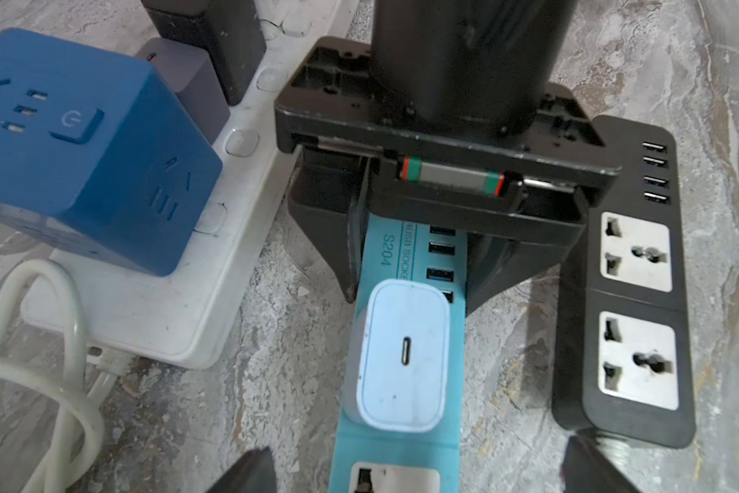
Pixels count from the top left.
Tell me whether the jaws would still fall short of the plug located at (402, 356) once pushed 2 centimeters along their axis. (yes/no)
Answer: Yes
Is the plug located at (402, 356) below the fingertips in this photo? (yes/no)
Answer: No
